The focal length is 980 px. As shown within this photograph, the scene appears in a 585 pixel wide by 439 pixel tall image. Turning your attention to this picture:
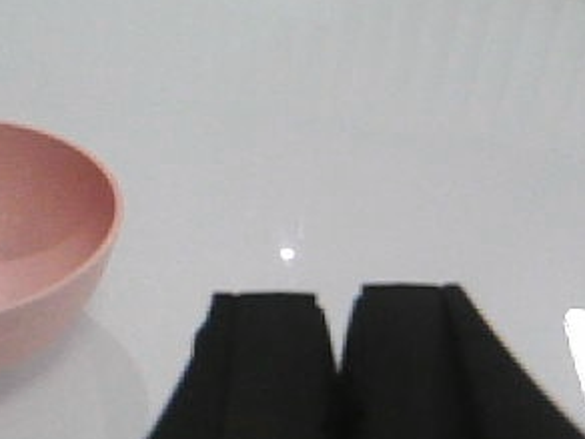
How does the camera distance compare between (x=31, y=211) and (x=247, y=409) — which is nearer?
(x=247, y=409)

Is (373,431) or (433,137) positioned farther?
(433,137)

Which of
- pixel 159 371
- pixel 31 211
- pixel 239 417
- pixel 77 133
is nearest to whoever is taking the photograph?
pixel 239 417

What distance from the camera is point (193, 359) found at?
99 millimetres

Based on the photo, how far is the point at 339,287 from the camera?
0.458m

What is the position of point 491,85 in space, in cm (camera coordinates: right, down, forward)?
(13.8, -9.2, 67.3)

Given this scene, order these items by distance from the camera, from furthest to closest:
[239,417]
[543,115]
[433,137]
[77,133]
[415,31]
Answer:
[415,31] → [543,115] → [433,137] → [77,133] → [239,417]

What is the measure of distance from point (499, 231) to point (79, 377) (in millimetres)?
236

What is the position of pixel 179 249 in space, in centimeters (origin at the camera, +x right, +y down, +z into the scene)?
(-5.2, 1.3, 46.2)

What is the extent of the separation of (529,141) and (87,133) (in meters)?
0.268

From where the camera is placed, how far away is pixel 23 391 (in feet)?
1.245

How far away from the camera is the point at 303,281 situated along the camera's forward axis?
17.95 inches

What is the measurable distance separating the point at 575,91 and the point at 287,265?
317 mm

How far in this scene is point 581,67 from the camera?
0.723 metres

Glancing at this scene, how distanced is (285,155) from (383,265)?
10.6 cm

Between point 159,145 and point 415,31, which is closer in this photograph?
point 159,145

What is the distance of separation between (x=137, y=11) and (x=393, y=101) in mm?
200

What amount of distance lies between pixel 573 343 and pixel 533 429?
1.254 ft

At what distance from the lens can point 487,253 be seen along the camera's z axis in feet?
1.645

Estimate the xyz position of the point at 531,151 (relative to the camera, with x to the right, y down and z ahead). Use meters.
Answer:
(0.146, -0.041, 0.599)

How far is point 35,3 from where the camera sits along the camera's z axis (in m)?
0.682

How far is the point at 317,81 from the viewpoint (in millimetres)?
641

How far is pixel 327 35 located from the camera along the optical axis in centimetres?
70.7
